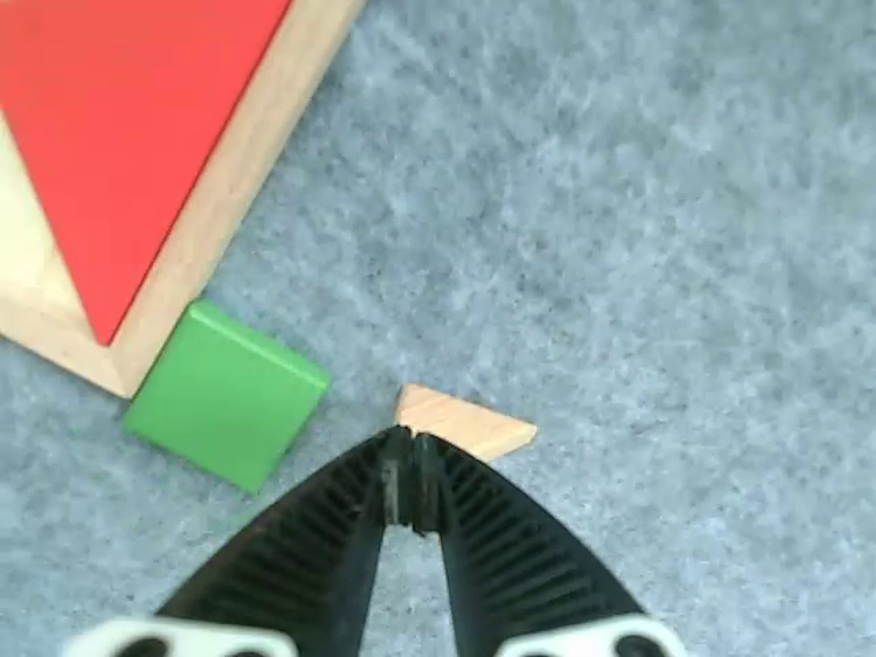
Query: For a 59 millimeters opening, is the green square narrow enough? Return a boolean.
Result: true
Query: Tell me the distance between the red triangle at pixel (x=125, y=123) and the green square at pixel (x=226, y=397).
Result: Approximately 60 millimeters.
